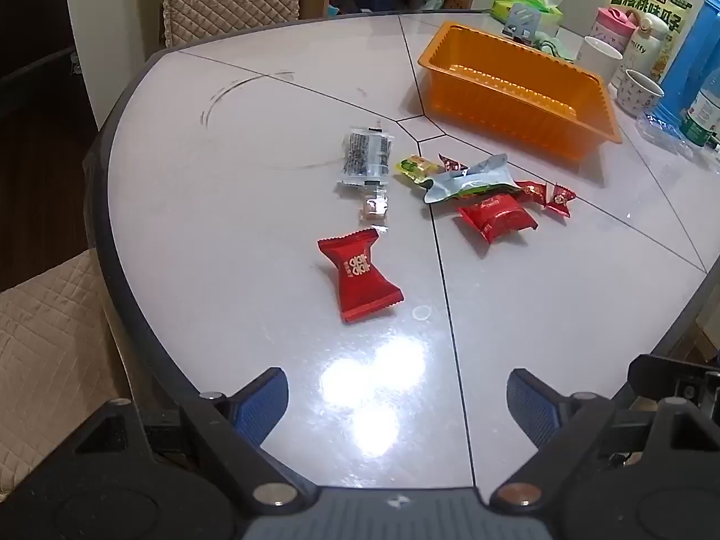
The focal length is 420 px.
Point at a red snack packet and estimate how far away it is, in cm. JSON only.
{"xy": [363, 291], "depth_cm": 31.7}
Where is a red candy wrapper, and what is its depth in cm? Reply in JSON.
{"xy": [562, 195], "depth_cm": 43.4}
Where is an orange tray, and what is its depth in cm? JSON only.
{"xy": [527, 112], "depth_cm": 47.2}
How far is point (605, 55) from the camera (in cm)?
62.0
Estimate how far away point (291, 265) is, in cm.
34.1
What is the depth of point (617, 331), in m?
0.36
